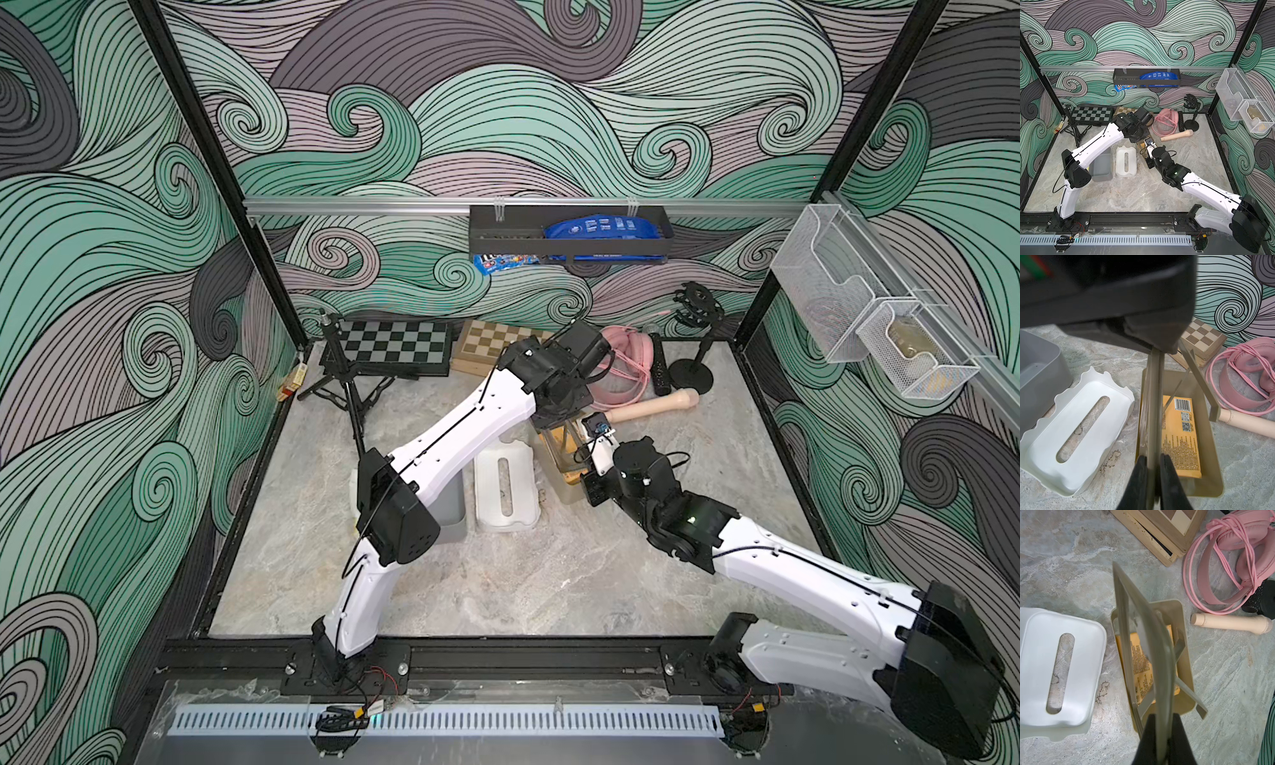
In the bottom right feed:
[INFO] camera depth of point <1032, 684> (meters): 0.26
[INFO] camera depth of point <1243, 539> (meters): 0.26
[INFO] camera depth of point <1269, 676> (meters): 0.41
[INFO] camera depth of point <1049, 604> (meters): 0.26
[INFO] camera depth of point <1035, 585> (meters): 0.26
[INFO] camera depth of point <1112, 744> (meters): 0.30
